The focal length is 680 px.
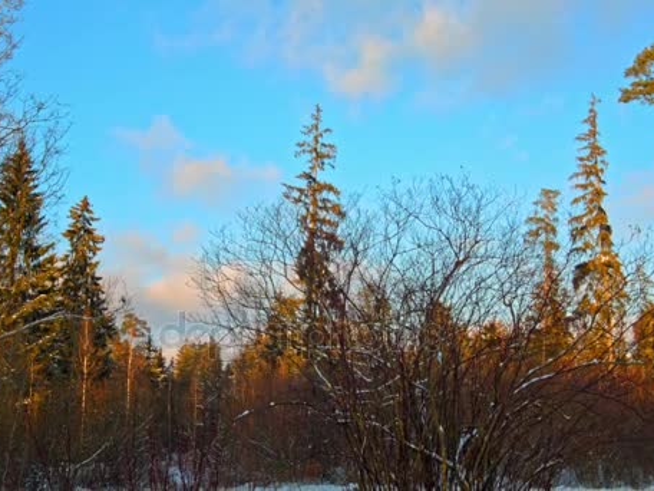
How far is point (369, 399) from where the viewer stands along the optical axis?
17.0ft

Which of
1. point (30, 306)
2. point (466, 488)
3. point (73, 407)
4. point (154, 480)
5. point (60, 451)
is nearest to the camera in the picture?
point (466, 488)

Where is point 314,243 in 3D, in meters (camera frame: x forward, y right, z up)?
(5.97, -0.11, 0.02)

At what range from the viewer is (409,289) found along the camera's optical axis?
17.7 feet

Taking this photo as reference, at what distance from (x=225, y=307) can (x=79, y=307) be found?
14.8m

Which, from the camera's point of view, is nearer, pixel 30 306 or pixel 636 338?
pixel 636 338

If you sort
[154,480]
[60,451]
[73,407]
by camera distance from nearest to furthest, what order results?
[154,480] → [60,451] → [73,407]

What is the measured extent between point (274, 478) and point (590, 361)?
9.14m

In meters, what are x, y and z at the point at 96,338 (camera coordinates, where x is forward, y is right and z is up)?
(22.15, -7.59, -3.05)

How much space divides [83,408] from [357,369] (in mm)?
8481

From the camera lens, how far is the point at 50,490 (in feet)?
23.1

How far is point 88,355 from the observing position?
17.7 metres

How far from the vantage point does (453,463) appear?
489cm

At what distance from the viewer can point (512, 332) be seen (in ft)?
17.2

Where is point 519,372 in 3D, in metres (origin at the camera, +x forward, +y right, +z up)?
(5.22, 1.46, -0.96)

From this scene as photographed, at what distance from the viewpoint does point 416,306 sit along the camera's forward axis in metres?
5.35

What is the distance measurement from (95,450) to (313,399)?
6697 mm

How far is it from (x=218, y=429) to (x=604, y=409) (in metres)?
3.54

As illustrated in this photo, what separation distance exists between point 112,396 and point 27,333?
2.49m

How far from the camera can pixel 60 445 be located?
8.95 m

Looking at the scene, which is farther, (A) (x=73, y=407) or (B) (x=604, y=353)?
(A) (x=73, y=407)

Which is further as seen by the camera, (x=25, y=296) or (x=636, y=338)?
(x=25, y=296)

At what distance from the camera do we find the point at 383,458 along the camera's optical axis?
16.6 ft
